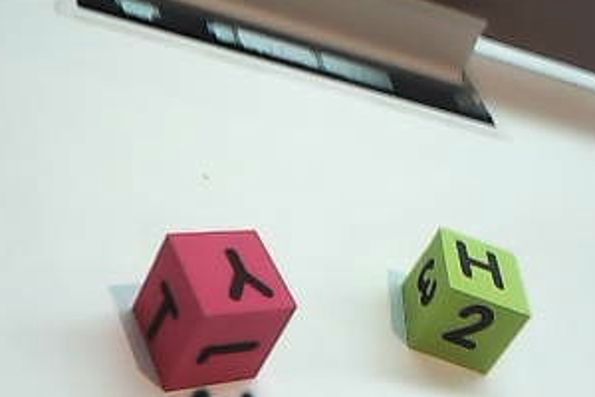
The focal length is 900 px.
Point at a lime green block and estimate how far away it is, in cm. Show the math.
Position in the image: (465, 302)
Edges: (407, 279), (524, 323)
Size in the image = sqrt((524 - 407)**2 + (323 - 279)**2) = 125 px
Actual size ~ 7.2 cm
Distance from the camera = focal length * actual size / size in the image = 900 * 7.2 / 125 = 51.8 cm
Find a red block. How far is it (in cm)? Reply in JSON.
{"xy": [215, 304], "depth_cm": 39.4}
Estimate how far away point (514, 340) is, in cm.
54.9
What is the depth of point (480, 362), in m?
0.506
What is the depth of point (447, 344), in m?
0.500
